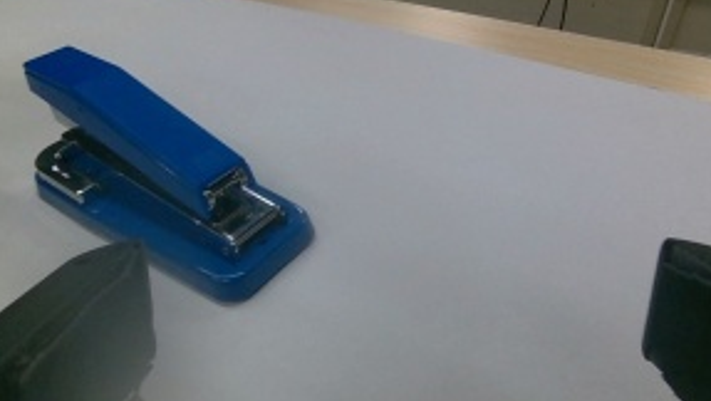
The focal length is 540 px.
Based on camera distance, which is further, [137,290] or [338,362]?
[338,362]

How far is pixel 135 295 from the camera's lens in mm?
81

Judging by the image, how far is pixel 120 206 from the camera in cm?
21.8

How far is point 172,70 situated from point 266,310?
0.211m

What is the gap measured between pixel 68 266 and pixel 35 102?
286mm

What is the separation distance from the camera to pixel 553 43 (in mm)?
393

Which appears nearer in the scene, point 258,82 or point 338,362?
point 338,362

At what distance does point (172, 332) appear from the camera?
0.594 feet

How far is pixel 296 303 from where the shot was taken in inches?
7.44

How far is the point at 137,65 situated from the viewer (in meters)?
0.348

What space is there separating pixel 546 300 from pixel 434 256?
4.3 centimetres

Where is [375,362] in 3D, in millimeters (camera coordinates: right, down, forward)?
(6, 51, 168)

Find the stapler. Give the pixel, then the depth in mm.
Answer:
(159,162), 192 mm

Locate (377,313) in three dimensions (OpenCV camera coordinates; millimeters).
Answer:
(8, 39, 183)

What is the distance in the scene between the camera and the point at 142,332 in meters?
0.082

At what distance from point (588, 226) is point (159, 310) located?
6.49 inches

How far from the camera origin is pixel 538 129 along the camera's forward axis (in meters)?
0.266

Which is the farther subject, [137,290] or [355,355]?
[355,355]
